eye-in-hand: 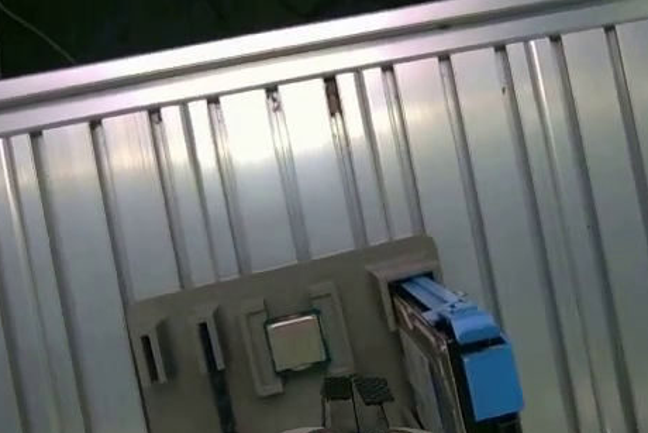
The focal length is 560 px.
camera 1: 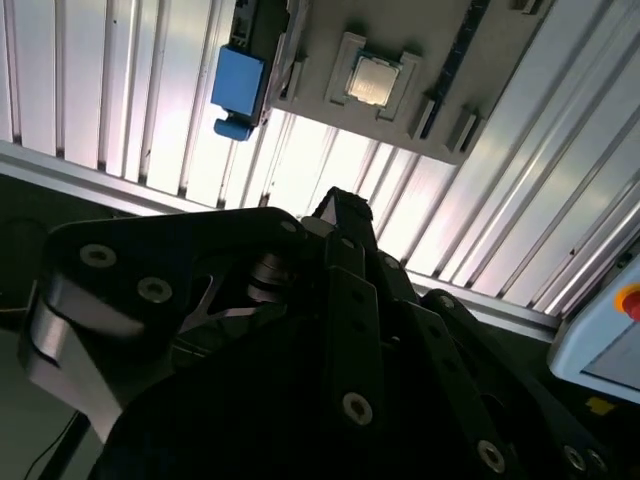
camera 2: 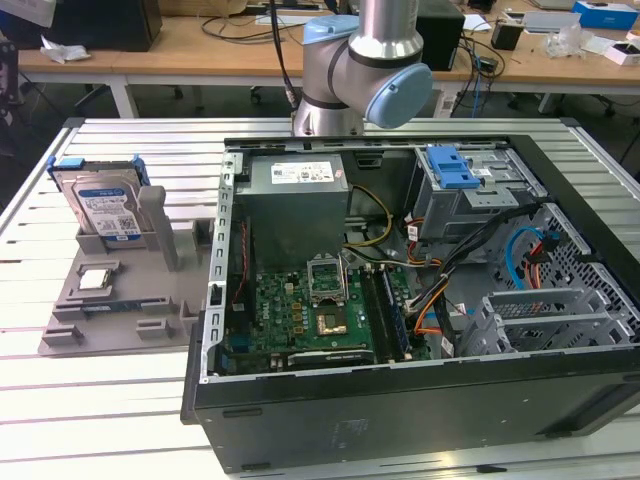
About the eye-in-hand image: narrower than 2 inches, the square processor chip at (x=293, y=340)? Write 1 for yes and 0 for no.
1
